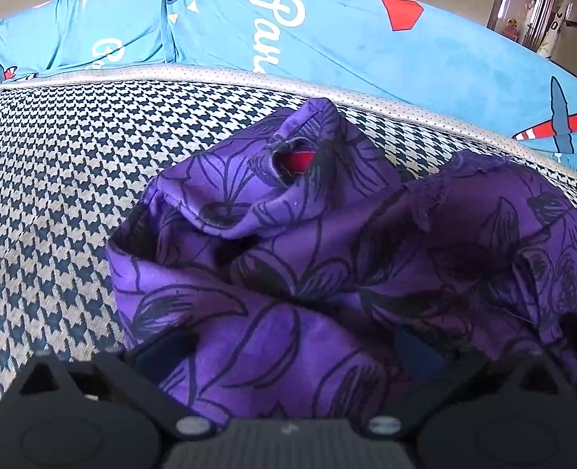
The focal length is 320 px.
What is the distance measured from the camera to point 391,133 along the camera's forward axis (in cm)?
36.1

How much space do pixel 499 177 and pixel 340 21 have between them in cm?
33.3

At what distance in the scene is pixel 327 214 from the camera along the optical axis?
168 millimetres

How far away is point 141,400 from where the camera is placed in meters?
0.063

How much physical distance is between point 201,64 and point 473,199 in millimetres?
425

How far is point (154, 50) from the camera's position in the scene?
420mm

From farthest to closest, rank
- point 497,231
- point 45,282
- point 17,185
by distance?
point 17,185 > point 45,282 > point 497,231

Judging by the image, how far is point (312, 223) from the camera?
0.547ft

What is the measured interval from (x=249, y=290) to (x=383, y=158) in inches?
4.93

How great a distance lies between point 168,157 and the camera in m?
0.294

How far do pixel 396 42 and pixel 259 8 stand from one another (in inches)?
7.67

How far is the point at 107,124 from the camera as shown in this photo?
329 millimetres

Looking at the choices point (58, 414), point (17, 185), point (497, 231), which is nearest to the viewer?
point (58, 414)

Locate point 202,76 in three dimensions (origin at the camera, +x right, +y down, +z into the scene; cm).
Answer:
(-12.0, -22.6, 40.8)

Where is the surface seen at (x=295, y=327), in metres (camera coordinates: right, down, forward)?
(0.003, 0.046, 0.155)

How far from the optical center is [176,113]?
1.140 feet

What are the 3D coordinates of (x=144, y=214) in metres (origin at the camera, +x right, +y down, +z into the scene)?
(-0.104, -0.016, 0.219)

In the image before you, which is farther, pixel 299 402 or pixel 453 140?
pixel 453 140

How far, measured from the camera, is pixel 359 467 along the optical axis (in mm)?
45

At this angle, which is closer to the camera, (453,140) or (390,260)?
(390,260)

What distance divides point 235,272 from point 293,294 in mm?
34

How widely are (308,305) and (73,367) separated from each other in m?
0.123

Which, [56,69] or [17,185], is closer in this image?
[17,185]
